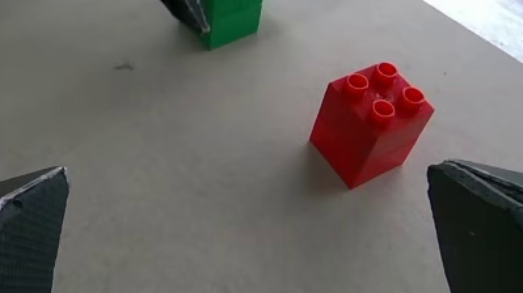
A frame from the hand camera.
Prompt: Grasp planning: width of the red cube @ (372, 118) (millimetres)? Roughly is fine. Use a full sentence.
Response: From the image, the width of the red cube @ (372, 118) is estimated at 46 mm.

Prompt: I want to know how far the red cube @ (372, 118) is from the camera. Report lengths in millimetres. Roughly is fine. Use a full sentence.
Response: Measured from the camera, the red cube @ (372, 118) is 186 mm away.

